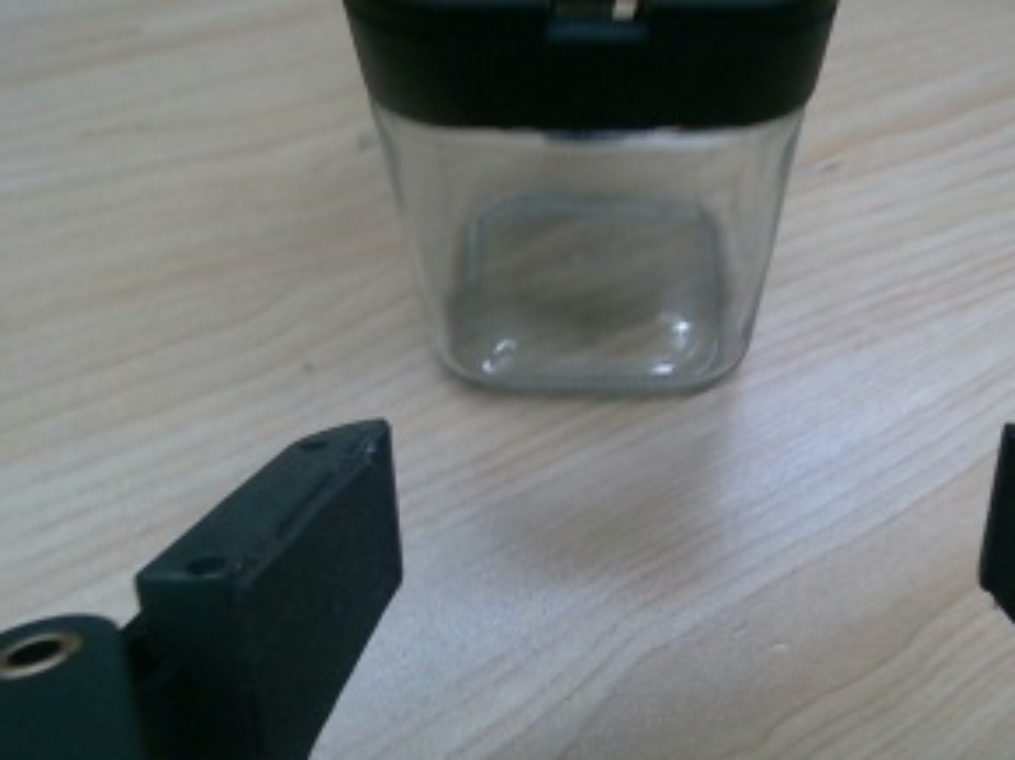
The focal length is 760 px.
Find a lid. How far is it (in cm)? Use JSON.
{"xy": [579, 64], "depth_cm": 10.5}
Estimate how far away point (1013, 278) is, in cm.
19.6
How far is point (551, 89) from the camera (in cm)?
10.7
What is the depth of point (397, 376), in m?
0.172
